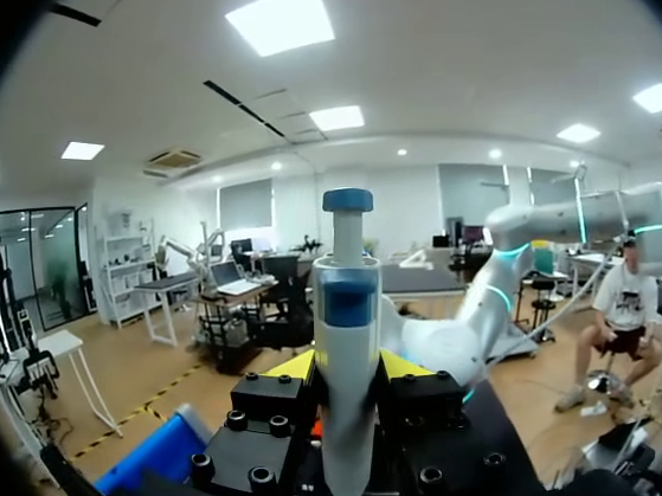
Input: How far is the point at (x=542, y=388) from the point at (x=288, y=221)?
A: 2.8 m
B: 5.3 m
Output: B
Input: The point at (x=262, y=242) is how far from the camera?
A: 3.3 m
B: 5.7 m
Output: B
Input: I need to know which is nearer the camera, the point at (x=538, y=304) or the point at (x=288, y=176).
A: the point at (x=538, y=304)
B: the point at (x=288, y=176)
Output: A
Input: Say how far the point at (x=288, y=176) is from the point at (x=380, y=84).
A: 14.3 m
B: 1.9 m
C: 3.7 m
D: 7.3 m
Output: C
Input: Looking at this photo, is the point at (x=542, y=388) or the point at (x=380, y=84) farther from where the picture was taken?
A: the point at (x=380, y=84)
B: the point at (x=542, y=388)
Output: A
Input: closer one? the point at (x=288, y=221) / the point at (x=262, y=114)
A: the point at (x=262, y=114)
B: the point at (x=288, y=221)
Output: A
